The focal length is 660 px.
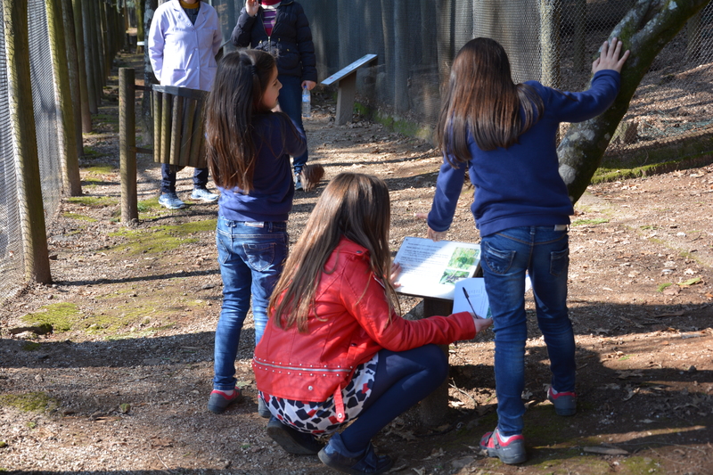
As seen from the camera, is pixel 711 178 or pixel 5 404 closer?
pixel 5 404

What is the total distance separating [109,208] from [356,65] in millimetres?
5469

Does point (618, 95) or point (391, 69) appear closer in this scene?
point (618, 95)

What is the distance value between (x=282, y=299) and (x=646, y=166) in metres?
5.48

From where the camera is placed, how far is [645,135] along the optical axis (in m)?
7.67

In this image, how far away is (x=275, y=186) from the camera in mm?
3092

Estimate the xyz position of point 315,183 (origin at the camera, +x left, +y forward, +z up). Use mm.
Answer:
(201, 3219, 264)

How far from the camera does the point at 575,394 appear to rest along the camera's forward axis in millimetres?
2883

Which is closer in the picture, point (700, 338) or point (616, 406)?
point (616, 406)

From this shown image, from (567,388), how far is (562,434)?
203mm

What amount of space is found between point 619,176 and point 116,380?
5284 mm

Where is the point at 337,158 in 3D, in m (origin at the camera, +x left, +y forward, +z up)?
(0.27, 9.20, 1.10)

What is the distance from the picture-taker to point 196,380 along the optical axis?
3627 mm

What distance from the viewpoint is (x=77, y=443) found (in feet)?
9.52

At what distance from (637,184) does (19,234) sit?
221 inches

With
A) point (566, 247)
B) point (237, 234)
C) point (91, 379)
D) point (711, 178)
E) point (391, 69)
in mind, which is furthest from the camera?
point (391, 69)

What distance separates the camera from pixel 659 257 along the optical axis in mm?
4754

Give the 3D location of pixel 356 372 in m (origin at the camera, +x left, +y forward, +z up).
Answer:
(0.00, 2.62, -0.53)

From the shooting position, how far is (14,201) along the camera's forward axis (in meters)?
4.93

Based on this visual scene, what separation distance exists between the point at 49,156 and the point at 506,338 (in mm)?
5766

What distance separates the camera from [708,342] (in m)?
3.42

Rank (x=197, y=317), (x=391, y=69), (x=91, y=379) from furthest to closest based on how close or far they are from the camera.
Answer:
(x=391, y=69), (x=197, y=317), (x=91, y=379)

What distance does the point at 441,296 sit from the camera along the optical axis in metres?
2.75
